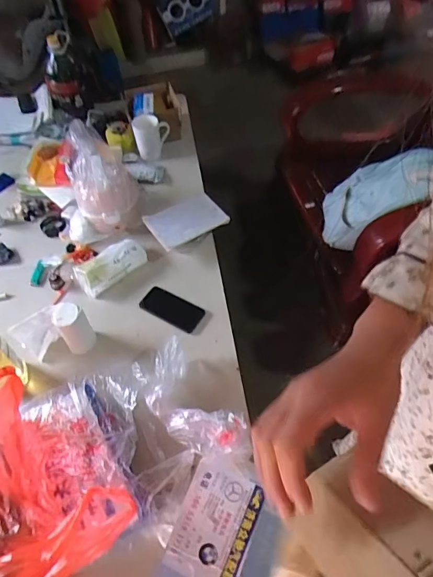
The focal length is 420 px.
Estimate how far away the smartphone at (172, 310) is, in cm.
102.4
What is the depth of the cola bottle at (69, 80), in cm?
124.6
